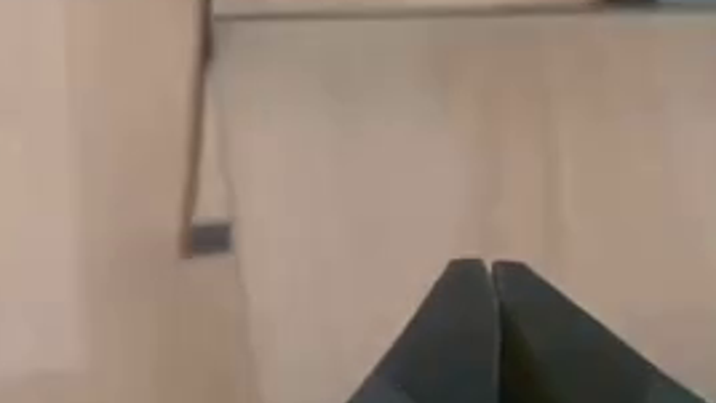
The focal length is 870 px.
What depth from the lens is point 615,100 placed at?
8.21 inches

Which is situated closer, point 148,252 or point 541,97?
point 541,97

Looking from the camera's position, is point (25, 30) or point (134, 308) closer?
point (134, 308)

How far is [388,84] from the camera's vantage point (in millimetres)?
197

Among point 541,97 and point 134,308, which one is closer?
point 541,97

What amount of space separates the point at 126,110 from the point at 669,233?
0.722ft

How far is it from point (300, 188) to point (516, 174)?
0.163ft

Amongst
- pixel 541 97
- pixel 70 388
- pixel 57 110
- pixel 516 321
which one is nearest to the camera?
pixel 516 321

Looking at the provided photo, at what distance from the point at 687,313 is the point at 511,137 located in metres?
0.06

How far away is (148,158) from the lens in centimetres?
33.5

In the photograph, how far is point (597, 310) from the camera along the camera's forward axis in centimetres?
18.8

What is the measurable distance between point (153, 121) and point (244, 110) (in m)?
0.16

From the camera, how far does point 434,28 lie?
0.676ft

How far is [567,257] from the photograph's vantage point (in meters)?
0.19

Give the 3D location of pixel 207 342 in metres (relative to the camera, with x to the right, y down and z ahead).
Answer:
(-0.053, 0.051, 0.314)

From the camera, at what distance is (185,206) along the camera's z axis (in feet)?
1.09

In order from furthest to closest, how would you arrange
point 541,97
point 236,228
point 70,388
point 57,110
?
point 57,110
point 70,388
point 541,97
point 236,228

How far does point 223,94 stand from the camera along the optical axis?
0.619 feet

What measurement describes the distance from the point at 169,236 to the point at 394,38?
0.15 m

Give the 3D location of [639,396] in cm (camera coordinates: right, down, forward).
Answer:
(2.4, 1.6, 7.1)

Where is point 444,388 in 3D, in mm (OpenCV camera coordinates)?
(7, 16, 73)

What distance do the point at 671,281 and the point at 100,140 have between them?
8.80 inches

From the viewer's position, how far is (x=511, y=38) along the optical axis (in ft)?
0.69
